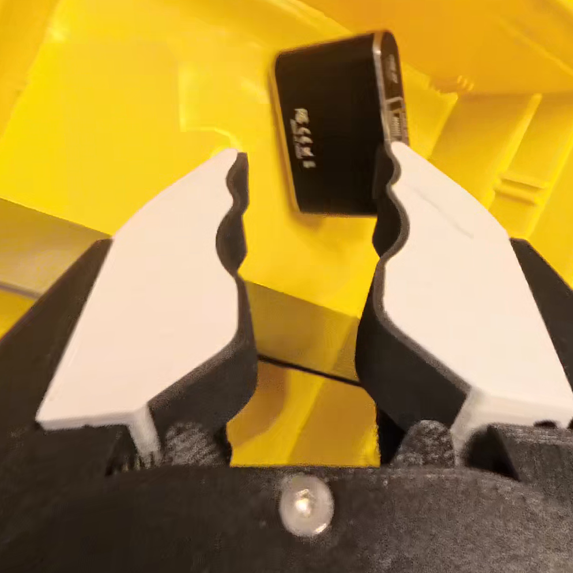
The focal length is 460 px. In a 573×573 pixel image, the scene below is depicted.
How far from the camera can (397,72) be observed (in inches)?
6.25

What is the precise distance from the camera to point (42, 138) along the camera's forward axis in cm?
18.7

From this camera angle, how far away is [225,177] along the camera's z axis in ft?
0.361

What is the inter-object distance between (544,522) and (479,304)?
0.034 meters

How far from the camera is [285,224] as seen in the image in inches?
8.99

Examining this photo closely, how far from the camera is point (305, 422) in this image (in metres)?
0.271

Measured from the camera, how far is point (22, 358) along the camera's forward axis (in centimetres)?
7.7

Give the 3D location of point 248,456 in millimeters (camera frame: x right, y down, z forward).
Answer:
(-18, 83, 269)

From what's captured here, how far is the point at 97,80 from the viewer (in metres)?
0.183

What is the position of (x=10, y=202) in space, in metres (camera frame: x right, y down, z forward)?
(-0.111, -0.037, 0.193)

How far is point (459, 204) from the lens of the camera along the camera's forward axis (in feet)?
0.323

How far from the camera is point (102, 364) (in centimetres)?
7.5

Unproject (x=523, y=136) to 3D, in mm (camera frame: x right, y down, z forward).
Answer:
(104, -66, 186)
